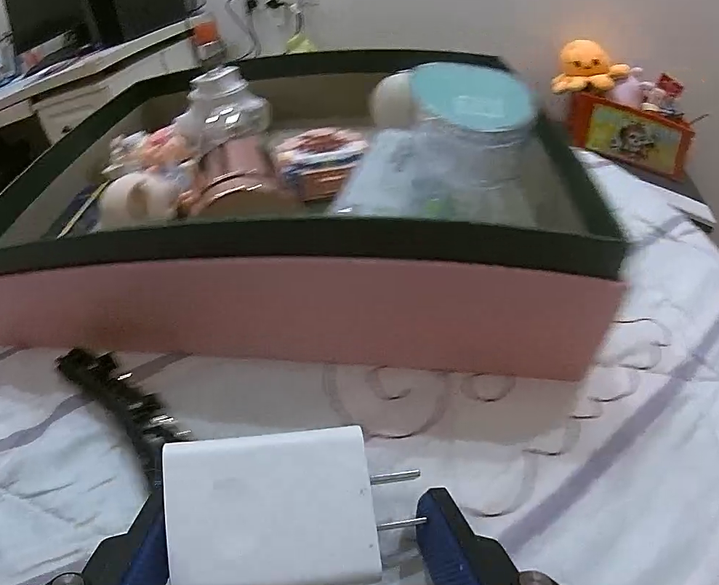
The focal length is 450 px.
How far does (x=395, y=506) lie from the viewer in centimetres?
11.8

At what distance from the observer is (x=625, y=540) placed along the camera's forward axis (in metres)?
0.103

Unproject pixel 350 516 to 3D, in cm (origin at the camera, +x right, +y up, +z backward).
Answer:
(-0.1, -4.9, -9.1)

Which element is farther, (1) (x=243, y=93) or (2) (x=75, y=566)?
(1) (x=243, y=93)

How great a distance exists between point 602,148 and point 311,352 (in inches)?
45.13

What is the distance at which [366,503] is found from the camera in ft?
0.305

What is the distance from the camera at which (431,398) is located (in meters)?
0.146

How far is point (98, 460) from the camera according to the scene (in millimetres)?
129

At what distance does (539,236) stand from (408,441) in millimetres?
73

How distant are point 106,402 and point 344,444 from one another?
10.1 cm

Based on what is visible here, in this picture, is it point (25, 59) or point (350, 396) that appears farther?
point (25, 59)

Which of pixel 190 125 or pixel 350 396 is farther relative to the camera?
pixel 190 125

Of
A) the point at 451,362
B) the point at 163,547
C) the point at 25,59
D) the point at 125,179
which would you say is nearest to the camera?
the point at 163,547

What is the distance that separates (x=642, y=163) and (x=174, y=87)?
1120 millimetres

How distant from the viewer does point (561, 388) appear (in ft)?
0.479

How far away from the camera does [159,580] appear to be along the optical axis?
76 mm

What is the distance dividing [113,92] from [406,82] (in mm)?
1019

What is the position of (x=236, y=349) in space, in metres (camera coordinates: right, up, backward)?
(-0.045, -0.021, -0.160)

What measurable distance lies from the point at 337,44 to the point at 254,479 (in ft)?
4.620

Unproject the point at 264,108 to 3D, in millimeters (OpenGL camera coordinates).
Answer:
(-62, 134, -296)

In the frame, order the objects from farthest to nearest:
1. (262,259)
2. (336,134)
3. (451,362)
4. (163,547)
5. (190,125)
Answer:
1. (190,125)
2. (336,134)
3. (451,362)
4. (262,259)
5. (163,547)

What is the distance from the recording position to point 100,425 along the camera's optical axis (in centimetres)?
14.0

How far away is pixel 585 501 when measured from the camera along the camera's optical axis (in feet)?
0.374
